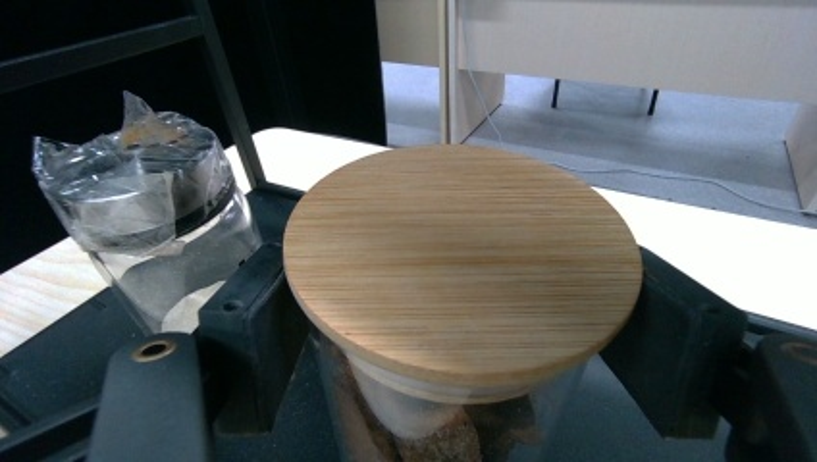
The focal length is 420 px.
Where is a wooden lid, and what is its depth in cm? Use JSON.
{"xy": [463, 256], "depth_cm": 6.4}
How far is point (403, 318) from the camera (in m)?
0.06
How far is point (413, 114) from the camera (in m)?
2.03
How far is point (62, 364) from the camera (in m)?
0.21
